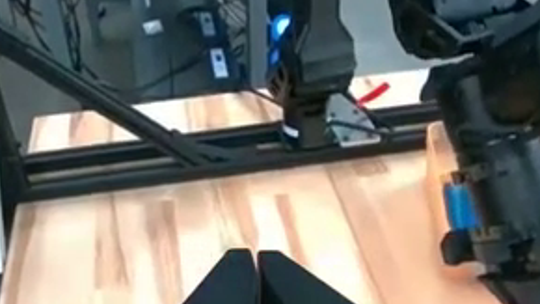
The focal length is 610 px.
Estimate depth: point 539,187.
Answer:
Approx. 398mm
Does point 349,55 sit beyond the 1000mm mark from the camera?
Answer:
No
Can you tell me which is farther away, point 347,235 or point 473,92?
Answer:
Point 347,235
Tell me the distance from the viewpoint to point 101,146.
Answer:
Approx. 752mm
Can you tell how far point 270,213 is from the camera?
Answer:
Approx. 683mm
